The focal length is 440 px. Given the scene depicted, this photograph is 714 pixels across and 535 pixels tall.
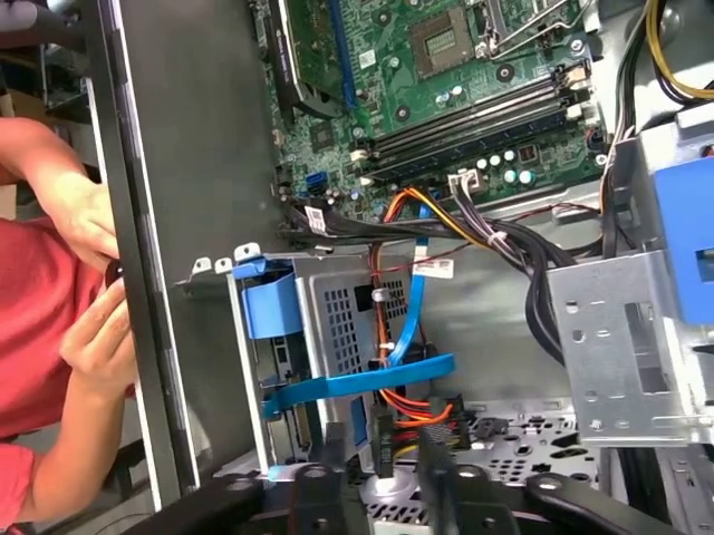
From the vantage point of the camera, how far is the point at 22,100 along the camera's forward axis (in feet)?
6.183

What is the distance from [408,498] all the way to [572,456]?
9.3 cm

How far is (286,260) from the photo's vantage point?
22.8 cm

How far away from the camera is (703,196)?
12.2 cm

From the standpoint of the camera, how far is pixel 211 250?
29.3cm

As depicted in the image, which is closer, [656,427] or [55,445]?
[656,427]

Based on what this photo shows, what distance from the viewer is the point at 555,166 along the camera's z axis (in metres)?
0.280

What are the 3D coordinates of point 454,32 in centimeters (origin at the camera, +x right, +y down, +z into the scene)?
(7.0, -16.7, 30.5)

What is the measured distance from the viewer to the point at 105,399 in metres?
0.516

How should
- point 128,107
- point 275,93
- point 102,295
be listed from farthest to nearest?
point 102,295
point 275,93
point 128,107

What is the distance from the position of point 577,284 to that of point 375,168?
0.681ft

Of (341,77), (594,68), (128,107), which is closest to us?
(128,107)

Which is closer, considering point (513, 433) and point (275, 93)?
point (513, 433)

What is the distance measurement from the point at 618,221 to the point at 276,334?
176 millimetres

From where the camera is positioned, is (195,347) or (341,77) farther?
(341,77)

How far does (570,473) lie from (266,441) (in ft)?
0.502

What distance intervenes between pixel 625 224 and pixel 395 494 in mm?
173

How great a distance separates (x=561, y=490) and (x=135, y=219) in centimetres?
23.6

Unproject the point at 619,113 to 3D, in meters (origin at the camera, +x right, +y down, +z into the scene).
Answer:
(0.157, -0.094, 0.259)

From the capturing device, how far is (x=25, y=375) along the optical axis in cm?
61.8

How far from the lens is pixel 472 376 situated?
332 millimetres

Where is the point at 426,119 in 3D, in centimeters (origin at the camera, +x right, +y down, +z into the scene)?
(5.2, -10.9, 31.4)

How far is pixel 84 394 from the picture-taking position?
1.679 ft
